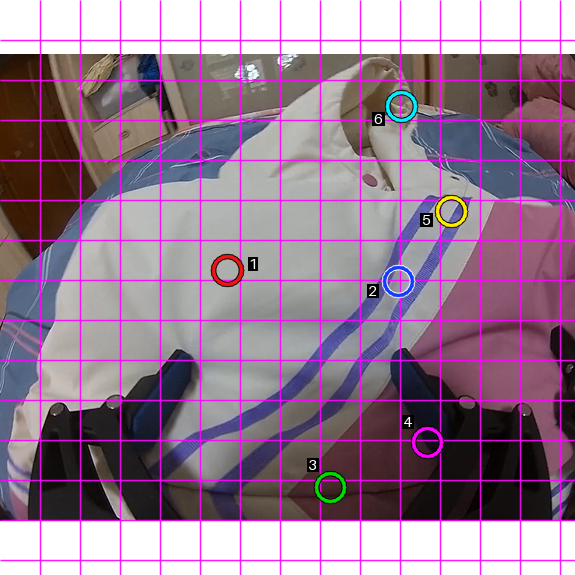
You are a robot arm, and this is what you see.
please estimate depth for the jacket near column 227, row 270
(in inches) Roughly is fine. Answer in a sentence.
Measured from the camera, the jacket near column 227, row 270 is 4 inches away.

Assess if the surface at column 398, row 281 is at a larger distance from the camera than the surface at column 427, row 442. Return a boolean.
True

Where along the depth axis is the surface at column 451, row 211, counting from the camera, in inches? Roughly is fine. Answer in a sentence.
Relative to the camera, the surface at column 451, row 211 sits at a depth of 4 inches.

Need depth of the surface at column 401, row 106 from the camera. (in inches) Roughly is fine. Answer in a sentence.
The surface at column 401, row 106 has a depth from the camera of 11 inches.

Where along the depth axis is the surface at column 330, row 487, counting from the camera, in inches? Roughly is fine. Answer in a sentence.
From where the picture was taken, the surface at column 330, row 487 is about 3 inches away.

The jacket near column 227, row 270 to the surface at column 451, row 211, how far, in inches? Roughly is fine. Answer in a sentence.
The jacket near column 227, row 270 and the surface at column 451, row 211 sit about 5 inches from each other.

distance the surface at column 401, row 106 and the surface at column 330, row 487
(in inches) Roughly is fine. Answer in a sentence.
The actual distance between the surface at column 401, row 106 and the surface at column 330, row 487 is close to 18 inches.

